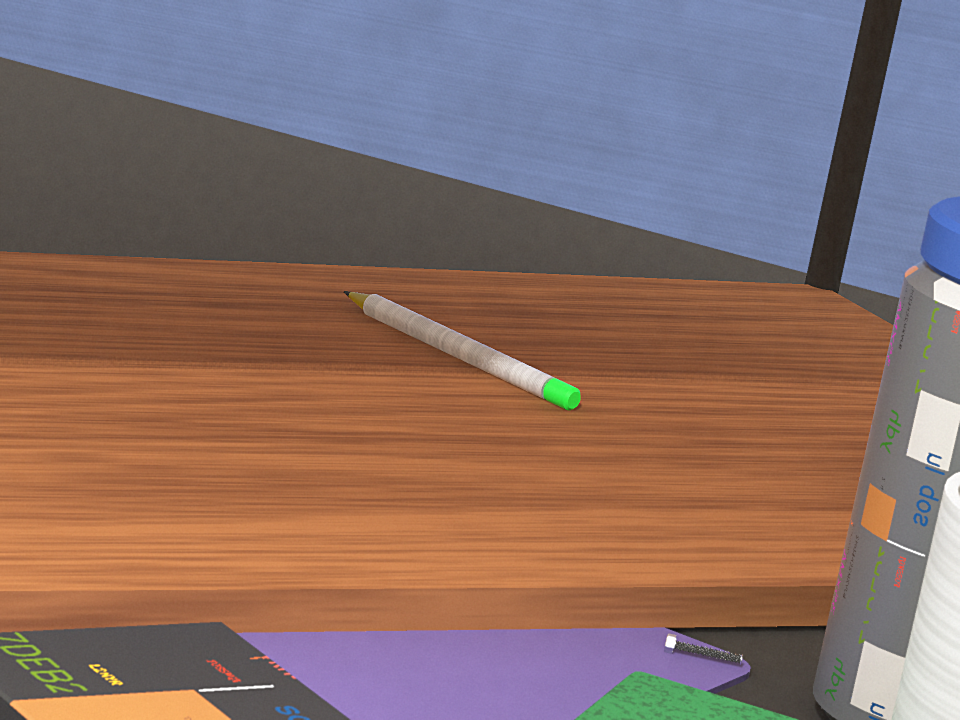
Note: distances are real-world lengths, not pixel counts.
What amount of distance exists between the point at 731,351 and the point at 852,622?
0.326 metres

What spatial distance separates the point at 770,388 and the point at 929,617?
0.419 meters

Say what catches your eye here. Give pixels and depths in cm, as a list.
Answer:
- pen (468, 350): 129.2 cm

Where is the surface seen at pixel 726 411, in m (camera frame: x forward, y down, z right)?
(1.299, 0.017, 0.080)

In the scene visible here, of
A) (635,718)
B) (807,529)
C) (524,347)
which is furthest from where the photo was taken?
(524,347)

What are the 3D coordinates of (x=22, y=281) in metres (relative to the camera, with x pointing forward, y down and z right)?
(1.292, -0.025, -0.148)

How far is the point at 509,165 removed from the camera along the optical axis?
3.608 m

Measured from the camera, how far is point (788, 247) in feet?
11.838

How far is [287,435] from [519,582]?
119 mm

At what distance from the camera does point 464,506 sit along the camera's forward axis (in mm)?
1151

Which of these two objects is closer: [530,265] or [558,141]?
[530,265]

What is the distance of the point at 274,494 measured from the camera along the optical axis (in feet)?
3.704

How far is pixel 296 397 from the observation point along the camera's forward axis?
1.224 m

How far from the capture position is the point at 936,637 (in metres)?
0.917

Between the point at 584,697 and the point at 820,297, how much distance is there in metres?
0.444

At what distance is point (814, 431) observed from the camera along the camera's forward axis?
4.252ft

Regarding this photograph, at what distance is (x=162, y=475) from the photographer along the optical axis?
112.7 cm

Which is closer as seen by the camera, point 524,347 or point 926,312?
point 926,312
